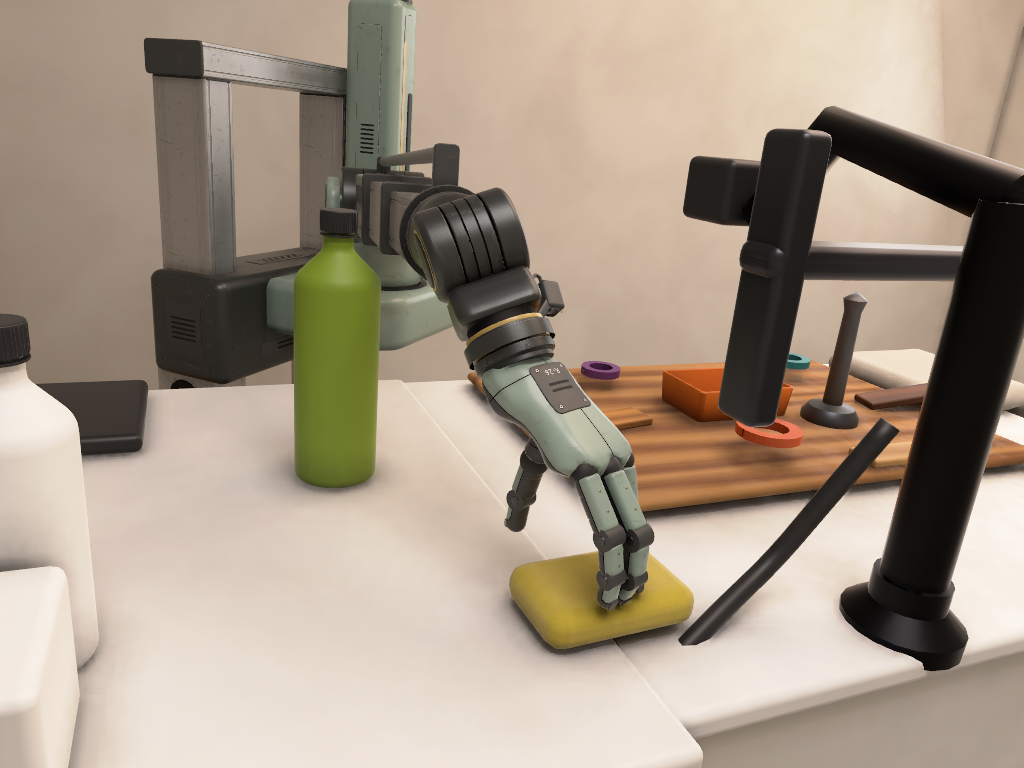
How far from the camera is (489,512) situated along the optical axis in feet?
2.277

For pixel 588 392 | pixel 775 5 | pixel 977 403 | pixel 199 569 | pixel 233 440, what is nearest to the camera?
pixel 977 403

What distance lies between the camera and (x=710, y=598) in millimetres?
600

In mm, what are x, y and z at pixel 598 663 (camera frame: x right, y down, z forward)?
(57, 184, 506)

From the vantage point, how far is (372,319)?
680 mm

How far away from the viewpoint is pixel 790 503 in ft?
2.551

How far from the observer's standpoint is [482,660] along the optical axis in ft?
1.638

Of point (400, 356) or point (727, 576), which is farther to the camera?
point (400, 356)

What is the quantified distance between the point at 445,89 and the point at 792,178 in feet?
5.999

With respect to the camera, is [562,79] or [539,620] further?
[562,79]

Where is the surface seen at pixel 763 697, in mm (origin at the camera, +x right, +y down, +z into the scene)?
(163, 203, 498)

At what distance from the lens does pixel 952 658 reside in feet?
1.817

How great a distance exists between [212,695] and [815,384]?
0.933 m

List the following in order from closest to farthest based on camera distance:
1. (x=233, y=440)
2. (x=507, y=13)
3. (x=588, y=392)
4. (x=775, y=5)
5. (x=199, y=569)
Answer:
(x=199, y=569) → (x=233, y=440) → (x=588, y=392) → (x=507, y=13) → (x=775, y=5)

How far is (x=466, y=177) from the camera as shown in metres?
2.287

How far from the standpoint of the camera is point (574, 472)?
496mm

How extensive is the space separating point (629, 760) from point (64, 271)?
79.41 inches

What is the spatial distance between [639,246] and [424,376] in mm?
844

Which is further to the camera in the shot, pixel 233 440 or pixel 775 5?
pixel 775 5

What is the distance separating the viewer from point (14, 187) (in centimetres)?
186.9

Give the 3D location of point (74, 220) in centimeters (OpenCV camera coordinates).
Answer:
(-110.1, -41.1, 193.9)

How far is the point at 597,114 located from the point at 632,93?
13.5 centimetres

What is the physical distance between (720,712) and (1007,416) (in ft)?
2.901
